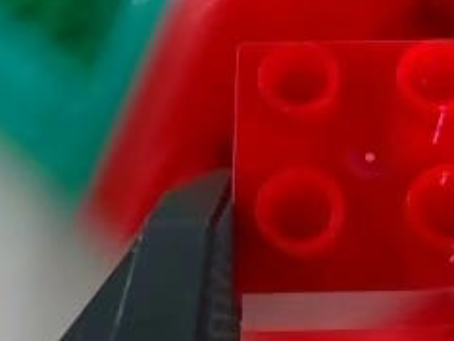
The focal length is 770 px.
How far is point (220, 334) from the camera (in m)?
0.07
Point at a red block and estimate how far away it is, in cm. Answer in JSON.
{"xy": [370, 191], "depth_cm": 8.8}
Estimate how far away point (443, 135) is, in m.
0.09
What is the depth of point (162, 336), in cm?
6.3
